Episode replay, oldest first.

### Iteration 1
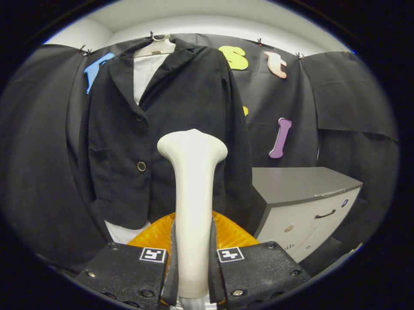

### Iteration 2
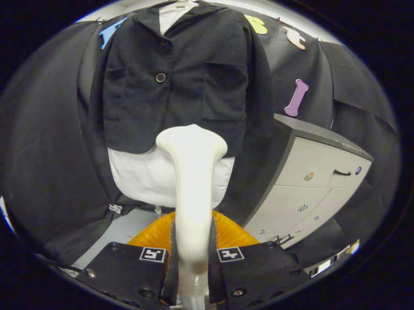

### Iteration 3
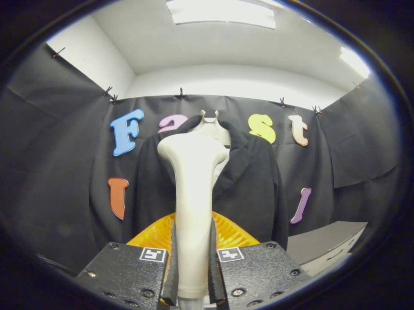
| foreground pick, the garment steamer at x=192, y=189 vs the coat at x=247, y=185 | garment steamer |
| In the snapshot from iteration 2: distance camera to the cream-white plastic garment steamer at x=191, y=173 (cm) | 13.2 |
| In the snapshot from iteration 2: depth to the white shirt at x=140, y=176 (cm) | 32.1 |
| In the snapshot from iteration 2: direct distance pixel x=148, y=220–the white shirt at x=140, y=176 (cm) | 115.8 |
